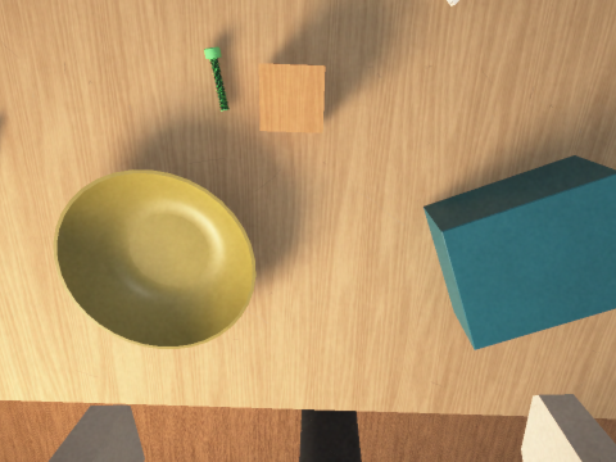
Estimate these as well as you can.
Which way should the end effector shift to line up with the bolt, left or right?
Left.

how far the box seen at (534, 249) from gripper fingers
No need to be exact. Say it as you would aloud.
Twelve inches.

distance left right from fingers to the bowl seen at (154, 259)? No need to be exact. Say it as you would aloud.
Left six inches.

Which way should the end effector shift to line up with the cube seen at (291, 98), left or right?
Left.

